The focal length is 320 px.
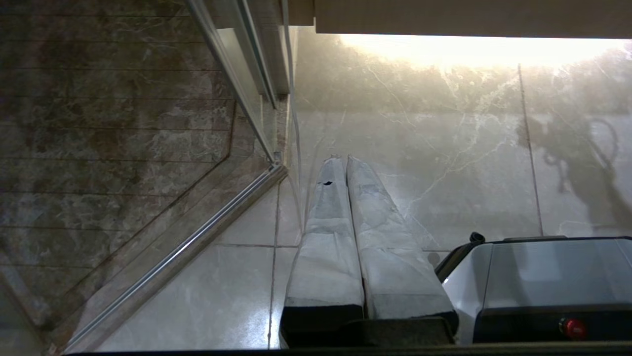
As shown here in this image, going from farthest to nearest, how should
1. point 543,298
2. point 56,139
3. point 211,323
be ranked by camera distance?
point 56,139, point 211,323, point 543,298

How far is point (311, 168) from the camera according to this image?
1.988 feet

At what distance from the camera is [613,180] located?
0.57 metres

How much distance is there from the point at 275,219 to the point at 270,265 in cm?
8.1

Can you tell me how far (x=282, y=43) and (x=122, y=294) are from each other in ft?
1.58

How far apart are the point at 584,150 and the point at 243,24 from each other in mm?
636

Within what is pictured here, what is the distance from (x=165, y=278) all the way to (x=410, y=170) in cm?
47.2

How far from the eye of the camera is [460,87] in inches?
24.71

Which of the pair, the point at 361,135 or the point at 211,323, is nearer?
the point at 211,323

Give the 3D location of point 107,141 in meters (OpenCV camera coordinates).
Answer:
(-0.383, -0.073, 0.610)

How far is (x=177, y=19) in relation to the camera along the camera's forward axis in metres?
0.66

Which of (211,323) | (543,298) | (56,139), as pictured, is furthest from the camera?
(56,139)

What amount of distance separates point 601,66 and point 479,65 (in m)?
0.24

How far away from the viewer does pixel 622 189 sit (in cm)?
56.7

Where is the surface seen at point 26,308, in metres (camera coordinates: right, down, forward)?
(-0.476, 0.216, 0.544)

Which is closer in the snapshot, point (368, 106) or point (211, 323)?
point (211, 323)

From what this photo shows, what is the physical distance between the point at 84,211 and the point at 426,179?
61.7cm

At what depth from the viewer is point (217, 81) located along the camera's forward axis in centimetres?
64.8

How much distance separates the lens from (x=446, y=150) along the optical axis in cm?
59.8

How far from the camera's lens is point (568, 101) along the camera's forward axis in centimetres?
60.8

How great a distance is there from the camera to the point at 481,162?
0.59 meters

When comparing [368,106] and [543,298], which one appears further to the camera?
[368,106]

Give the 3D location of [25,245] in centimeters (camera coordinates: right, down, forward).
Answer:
(-50.0, 11.6, 56.7)
